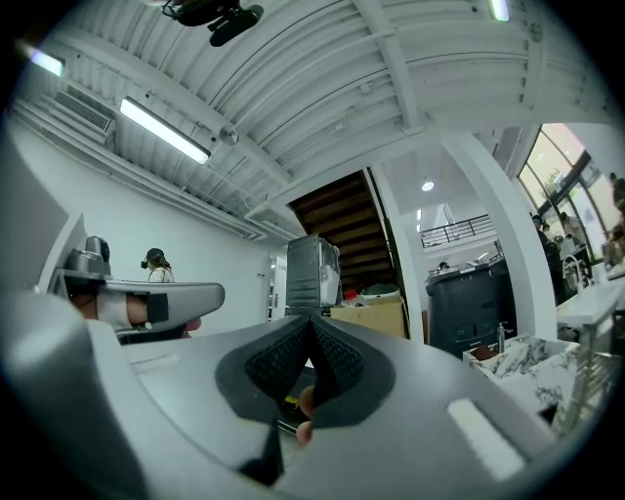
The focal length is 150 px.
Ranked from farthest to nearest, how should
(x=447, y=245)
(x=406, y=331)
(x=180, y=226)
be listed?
(x=447, y=245) → (x=180, y=226) → (x=406, y=331)

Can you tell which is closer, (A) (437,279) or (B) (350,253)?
(A) (437,279)

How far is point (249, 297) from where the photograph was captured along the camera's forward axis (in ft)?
9.25

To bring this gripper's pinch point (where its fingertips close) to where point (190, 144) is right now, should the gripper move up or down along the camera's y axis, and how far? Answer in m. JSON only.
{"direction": "up", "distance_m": 1.075}

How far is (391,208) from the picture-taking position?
1284mm

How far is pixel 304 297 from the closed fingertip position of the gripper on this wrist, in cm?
154.1

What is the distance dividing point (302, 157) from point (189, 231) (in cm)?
220.4

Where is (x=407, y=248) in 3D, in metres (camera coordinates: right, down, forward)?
(0.773, 0.024, 1.098)

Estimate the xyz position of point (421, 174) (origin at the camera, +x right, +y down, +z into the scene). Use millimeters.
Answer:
(2757, -1818, 3089)

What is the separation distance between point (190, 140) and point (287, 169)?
123.1 cm

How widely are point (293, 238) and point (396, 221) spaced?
8.135 ft

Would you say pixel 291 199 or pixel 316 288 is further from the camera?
pixel 291 199

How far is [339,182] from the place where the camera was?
2.02 meters

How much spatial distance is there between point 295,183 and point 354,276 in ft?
7.16

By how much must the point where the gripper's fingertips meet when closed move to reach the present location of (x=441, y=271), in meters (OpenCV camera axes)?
(1.085, 0.168, 0.903)

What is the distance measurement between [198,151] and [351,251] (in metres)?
2.60

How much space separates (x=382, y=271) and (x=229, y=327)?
3096mm

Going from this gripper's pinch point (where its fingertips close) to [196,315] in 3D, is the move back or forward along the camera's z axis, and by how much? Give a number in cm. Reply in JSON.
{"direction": "back", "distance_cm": 1.8}

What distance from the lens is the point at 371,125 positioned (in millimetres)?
1325

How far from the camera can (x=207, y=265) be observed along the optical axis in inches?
89.99

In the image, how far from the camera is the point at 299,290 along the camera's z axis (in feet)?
5.33

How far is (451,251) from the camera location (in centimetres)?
447.8

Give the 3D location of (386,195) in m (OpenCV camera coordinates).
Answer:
(0.724, -0.494, 1.349)

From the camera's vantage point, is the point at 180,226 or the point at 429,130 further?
the point at 180,226

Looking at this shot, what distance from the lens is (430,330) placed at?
99.4cm

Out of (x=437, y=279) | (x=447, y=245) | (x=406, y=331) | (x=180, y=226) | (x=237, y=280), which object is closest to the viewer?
(x=406, y=331)

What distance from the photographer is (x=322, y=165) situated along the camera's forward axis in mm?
1636
